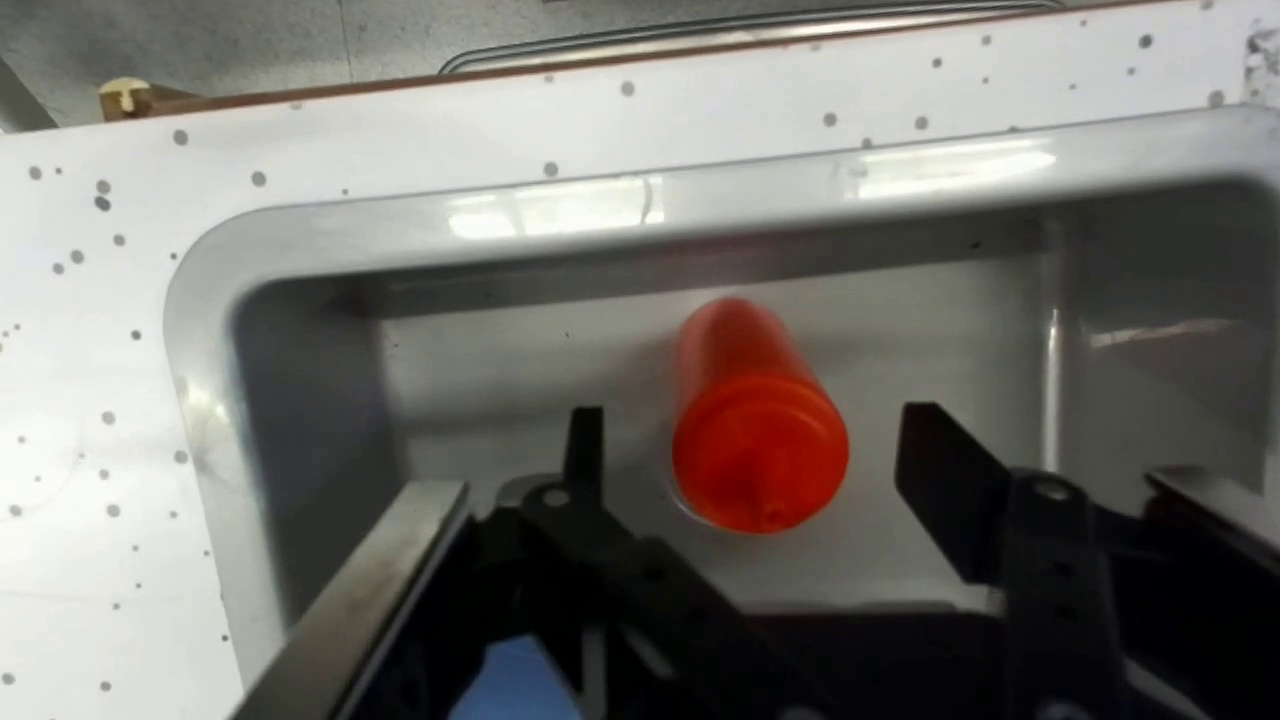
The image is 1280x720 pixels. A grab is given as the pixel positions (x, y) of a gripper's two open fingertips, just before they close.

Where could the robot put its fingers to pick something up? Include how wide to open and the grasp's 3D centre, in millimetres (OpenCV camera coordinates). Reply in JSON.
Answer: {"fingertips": [[626, 455], [864, 368]], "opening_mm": 56, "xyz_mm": [23, 11, 162]}

